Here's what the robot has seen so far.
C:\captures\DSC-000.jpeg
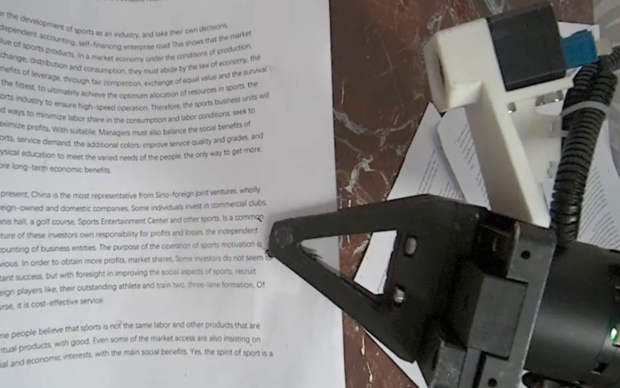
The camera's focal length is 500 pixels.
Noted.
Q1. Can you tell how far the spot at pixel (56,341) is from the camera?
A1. about 9.1 inches

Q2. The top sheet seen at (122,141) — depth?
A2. about 10.4 inches

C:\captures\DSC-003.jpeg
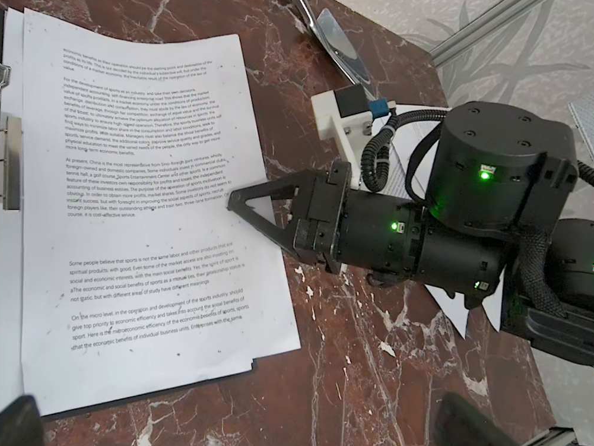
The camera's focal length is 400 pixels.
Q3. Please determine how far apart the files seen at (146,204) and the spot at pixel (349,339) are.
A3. about 10.7 inches

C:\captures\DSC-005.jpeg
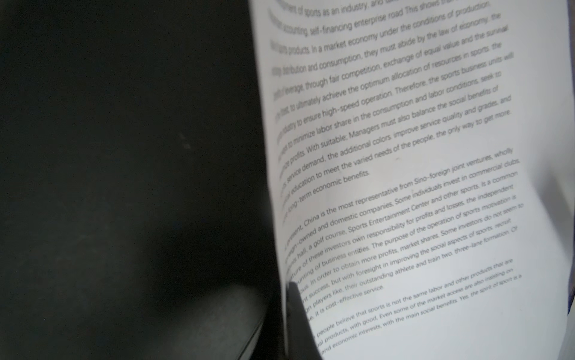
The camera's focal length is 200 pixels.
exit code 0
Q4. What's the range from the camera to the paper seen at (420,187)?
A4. about 4.2 inches

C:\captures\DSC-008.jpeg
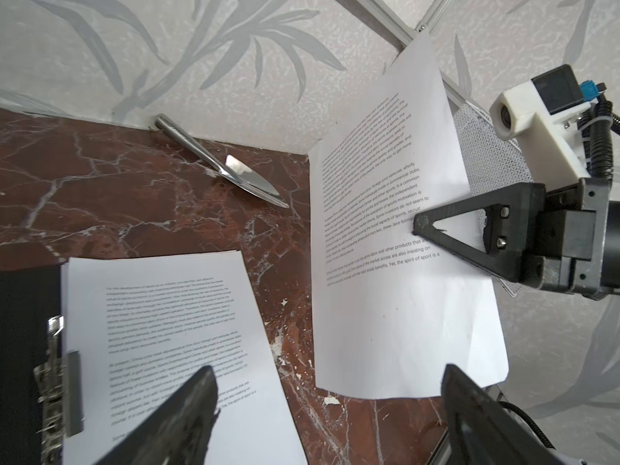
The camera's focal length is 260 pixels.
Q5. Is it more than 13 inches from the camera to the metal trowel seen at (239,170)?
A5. yes

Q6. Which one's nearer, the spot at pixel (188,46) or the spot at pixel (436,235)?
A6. the spot at pixel (436,235)

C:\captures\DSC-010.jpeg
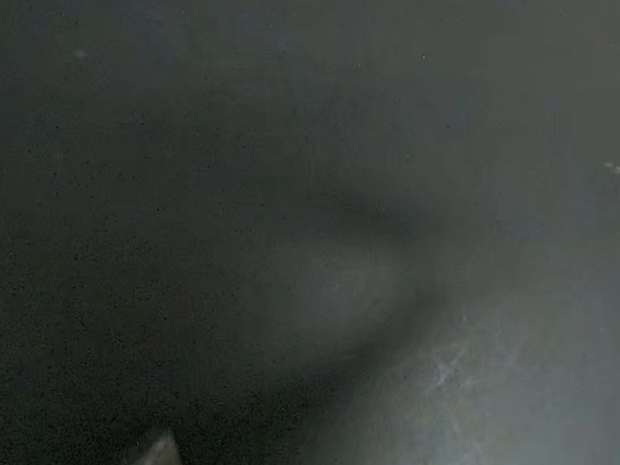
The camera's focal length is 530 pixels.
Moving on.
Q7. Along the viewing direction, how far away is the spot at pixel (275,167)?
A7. about 4.4 inches

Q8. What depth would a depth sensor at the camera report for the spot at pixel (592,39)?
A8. about 5.1 inches

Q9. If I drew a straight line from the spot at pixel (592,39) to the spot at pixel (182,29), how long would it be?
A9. about 4.1 inches

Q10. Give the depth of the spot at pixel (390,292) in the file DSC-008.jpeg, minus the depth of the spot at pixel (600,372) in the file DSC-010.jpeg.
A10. 3.3 inches

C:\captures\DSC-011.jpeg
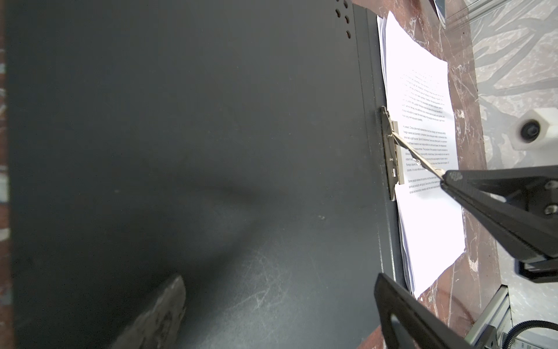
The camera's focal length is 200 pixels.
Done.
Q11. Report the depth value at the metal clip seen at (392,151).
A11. about 8.7 inches

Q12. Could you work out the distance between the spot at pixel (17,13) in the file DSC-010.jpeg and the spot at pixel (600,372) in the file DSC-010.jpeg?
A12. about 6.0 inches

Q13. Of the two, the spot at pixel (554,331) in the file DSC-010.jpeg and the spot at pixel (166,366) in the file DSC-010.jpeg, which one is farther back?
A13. the spot at pixel (554,331) in the file DSC-010.jpeg

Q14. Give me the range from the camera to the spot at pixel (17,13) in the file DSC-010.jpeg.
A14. about 3.9 inches

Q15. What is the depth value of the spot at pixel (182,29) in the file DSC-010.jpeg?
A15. about 4.1 inches

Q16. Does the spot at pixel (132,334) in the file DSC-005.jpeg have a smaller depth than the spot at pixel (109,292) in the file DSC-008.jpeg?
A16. yes

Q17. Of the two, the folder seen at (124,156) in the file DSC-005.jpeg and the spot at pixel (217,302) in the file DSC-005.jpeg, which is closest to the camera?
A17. the folder seen at (124,156) in the file DSC-005.jpeg

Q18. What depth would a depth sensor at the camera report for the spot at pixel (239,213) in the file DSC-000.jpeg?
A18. about 11.1 inches

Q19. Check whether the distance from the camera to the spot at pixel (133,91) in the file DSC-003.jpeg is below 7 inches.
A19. no

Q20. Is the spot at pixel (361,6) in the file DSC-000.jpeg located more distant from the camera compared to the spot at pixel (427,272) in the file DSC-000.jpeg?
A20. yes

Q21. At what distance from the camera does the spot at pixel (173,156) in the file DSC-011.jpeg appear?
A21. about 4.0 inches

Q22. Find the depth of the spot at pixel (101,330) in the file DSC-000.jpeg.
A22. about 9.8 inches

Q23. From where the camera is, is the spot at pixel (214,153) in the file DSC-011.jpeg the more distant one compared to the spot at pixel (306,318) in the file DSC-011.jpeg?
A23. no

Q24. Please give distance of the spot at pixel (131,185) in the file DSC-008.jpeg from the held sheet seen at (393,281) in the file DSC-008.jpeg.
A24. about 17.1 inches

